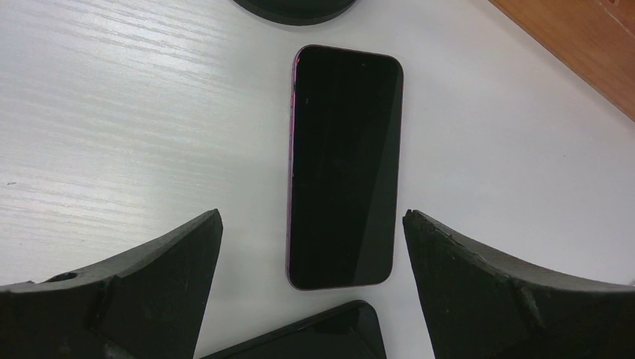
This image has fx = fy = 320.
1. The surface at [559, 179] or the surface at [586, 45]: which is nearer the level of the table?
surface at [559, 179]
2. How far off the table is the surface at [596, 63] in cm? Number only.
2
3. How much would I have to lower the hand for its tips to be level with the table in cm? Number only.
5
